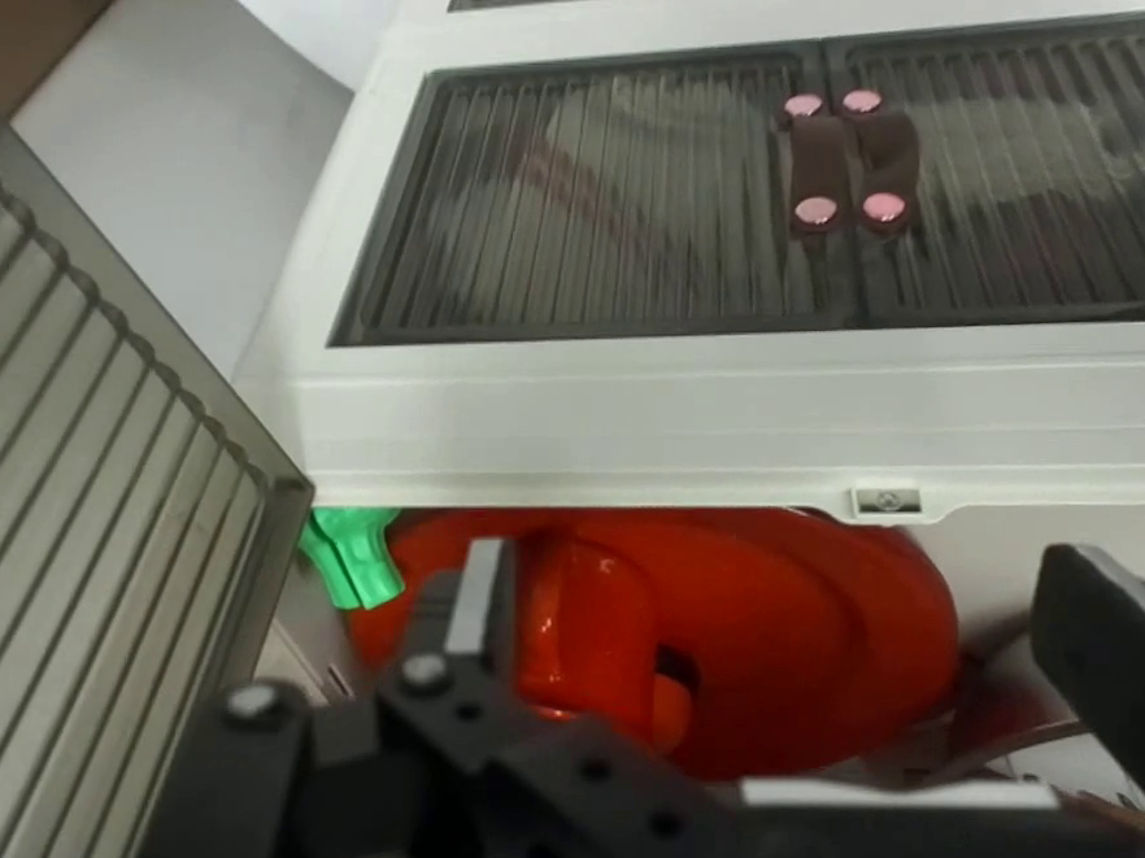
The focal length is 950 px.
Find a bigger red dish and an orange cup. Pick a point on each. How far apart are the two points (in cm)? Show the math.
Bigger red dish: pixel (810, 610), depth ≈ 38.2 cm
Orange cup: pixel (592, 622), depth ≈ 35.5 cm
Offset in the image plane ≈ 8.8 cm
Depth offset = 38.2 - 35.5 = 2.7 cm
Distance = sqrt(offset in the image plane^2 + depth offset^2) = sqrt(8.8^2 + 2.7^2) = 9.2 cm
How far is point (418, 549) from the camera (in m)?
0.360
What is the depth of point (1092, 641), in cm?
14.4
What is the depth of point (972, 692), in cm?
38.7
